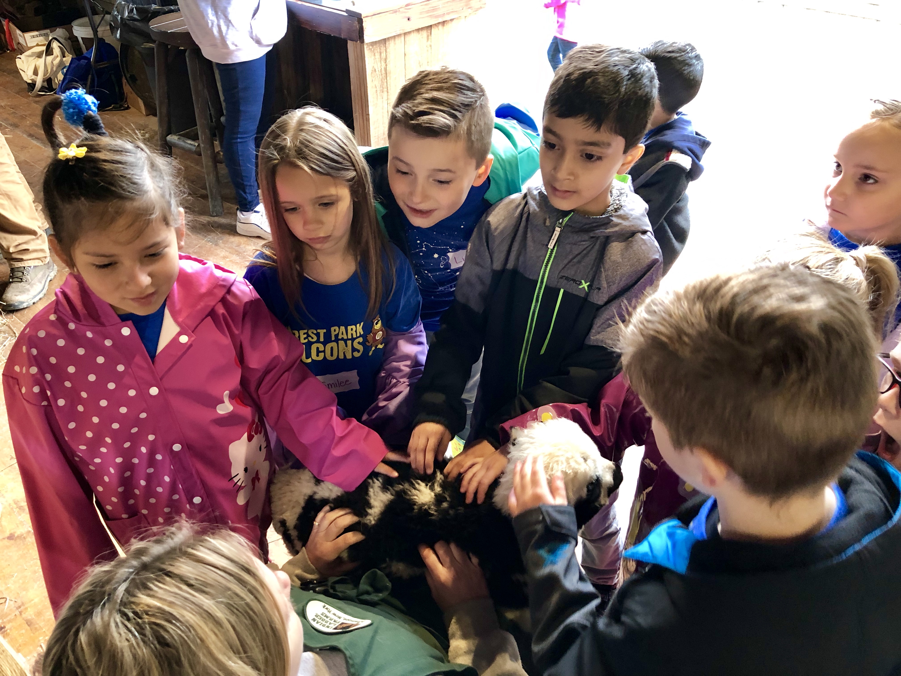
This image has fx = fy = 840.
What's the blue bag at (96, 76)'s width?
roughly 0.28 m
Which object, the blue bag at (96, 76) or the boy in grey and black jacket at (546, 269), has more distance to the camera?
the blue bag
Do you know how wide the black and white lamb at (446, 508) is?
roughly 0.21 m
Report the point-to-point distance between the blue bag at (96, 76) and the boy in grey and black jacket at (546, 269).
roughly 3.14 m
